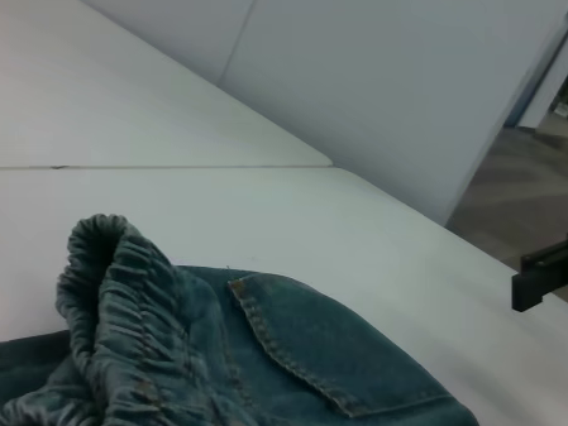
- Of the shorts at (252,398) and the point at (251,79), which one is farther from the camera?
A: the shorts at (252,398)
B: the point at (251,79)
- B
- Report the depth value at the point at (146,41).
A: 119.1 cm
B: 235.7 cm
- A
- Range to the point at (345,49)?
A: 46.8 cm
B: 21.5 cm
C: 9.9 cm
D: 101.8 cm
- D
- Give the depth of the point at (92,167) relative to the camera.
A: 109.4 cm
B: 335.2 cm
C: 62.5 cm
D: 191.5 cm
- C
